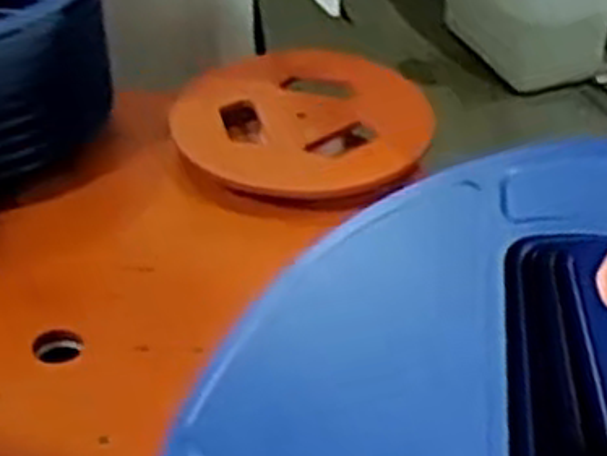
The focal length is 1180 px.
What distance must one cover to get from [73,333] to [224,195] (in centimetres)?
21.9

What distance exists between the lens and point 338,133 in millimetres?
1161

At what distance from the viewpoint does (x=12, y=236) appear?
1.08 metres

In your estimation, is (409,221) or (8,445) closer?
(409,221)

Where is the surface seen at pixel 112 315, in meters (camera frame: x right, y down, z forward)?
(-0.162, 0.075, 1.003)

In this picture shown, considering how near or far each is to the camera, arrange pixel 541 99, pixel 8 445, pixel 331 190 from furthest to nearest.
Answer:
pixel 541 99 > pixel 331 190 > pixel 8 445

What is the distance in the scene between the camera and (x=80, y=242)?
3.518ft

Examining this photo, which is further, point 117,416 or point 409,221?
point 117,416

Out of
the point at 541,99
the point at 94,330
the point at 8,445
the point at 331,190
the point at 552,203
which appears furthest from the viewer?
the point at 541,99

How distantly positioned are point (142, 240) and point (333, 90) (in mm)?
276

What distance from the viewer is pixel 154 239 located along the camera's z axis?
3.572 ft

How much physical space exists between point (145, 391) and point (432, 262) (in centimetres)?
59.0

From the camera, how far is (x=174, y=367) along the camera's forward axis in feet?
3.15

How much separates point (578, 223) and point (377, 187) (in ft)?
2.48

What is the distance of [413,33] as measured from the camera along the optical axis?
2.23 meters

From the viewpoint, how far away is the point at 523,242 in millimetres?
377

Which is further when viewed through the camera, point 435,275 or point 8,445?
point 8,445

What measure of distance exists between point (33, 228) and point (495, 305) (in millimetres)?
777

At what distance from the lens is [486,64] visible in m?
2.27

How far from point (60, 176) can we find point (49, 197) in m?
0.02

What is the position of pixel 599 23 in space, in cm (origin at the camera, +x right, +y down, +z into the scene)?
(55.0, -37.9, 223.9)

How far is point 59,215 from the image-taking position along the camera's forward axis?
3.646 ft

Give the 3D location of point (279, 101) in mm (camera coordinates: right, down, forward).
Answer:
(-24, -128, 1216)
